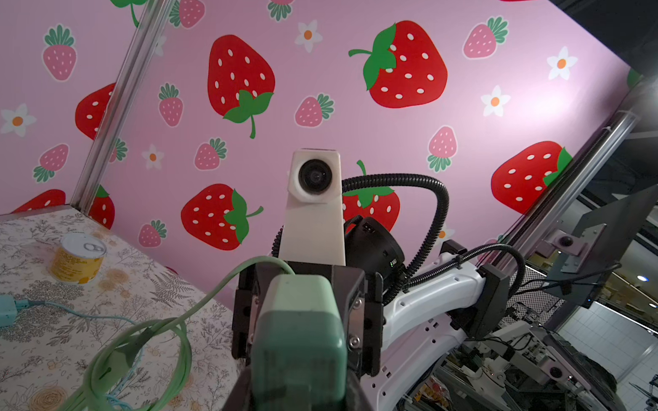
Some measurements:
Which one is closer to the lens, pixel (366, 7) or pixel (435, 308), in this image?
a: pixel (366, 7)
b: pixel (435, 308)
b
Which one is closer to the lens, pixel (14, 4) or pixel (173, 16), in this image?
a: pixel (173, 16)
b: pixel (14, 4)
b
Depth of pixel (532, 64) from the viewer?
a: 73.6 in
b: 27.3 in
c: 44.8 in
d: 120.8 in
b
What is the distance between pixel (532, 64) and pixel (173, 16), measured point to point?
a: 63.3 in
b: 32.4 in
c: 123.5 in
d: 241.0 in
b
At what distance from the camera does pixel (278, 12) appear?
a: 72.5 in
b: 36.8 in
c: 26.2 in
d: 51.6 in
c
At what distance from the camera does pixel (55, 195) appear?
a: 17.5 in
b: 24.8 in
b
